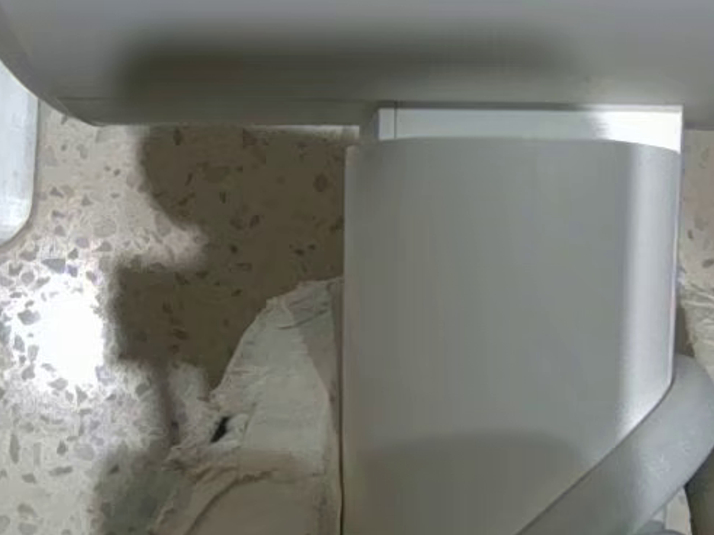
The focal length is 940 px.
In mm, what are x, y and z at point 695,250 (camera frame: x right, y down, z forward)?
(93, -5, 251)

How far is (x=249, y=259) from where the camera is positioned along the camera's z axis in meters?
0.230

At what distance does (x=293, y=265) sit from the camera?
0.233m

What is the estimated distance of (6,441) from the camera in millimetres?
216

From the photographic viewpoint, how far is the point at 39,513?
21.6 centimetres

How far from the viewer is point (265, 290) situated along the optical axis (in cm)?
23.1

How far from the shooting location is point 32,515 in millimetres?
215

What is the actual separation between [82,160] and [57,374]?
0.050 m

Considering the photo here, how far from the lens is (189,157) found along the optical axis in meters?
0.230

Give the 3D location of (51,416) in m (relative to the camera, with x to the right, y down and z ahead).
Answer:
(-0.070, 0.035, 0.218)

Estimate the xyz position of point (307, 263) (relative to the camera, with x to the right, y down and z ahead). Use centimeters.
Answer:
(-1.2, 0.0, 23.3)

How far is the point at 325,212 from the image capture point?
235 millimetres

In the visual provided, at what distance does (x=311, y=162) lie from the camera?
23.5 cm
